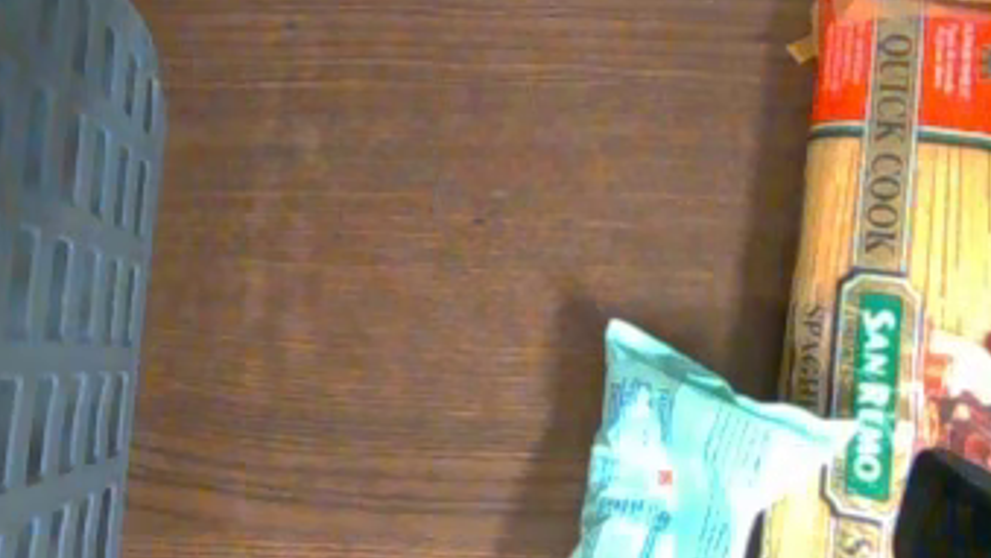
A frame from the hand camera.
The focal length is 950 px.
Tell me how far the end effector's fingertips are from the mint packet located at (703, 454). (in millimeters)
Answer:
238 millimetres.
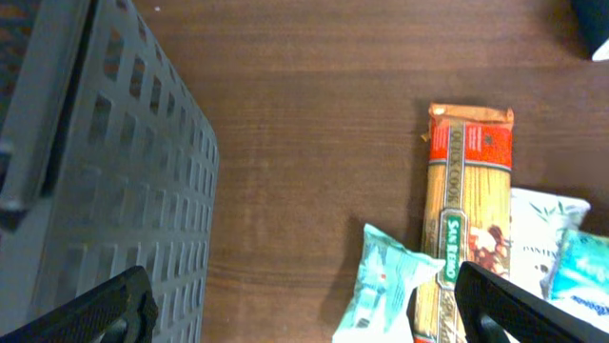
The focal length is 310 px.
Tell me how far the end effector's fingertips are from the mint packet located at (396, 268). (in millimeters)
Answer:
240 millimetres.
